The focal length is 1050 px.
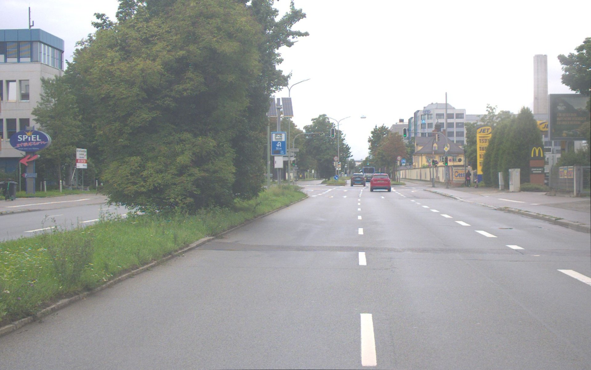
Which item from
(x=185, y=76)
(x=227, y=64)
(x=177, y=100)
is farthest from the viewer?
(x=185, y=76)

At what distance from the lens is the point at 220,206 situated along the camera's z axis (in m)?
28.1

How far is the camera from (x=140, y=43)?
86.7 feet

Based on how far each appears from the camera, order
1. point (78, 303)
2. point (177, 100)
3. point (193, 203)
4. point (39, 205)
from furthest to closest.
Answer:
1. point (39, 205)
2. point (177, 100)
3. point (193, 203)
4. point (78, 303)

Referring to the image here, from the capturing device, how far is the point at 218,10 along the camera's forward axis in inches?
1025

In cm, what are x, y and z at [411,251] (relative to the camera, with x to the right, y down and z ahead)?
(237, 139, 2117)

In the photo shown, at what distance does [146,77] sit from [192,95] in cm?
120

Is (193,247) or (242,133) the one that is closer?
(193,247)

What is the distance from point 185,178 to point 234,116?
2446 millimetres

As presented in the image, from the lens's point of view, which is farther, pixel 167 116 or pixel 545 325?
pixel 167 116

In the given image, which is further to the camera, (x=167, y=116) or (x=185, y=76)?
(x=185, y=76)

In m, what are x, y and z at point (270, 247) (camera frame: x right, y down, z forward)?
(-0.47, 1.35, 21.72)

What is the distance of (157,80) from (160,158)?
185 cm

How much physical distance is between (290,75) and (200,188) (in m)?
8.64

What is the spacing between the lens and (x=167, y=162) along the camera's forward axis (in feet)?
83.7

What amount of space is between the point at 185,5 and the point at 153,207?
552cm

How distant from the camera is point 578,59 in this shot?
46.7 m

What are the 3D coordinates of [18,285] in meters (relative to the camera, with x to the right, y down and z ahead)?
(-2.81, 1.05, 10.76)

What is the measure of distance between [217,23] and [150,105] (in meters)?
2.61

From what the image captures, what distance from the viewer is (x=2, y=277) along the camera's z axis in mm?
10663

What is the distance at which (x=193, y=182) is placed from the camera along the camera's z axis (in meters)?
24.8

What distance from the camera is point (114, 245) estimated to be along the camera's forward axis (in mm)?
16481

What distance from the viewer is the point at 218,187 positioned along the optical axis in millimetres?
28140
